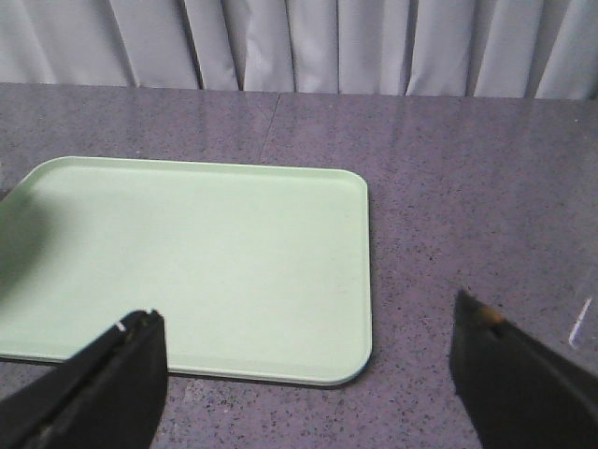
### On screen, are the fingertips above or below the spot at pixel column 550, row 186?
below

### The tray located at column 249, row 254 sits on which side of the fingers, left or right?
left

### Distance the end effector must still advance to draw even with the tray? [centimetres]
28.4 centimetres

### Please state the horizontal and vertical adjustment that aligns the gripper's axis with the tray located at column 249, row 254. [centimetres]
left by 4.7 centimetres and down by 11.2 centimetres

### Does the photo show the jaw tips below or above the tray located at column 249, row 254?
below

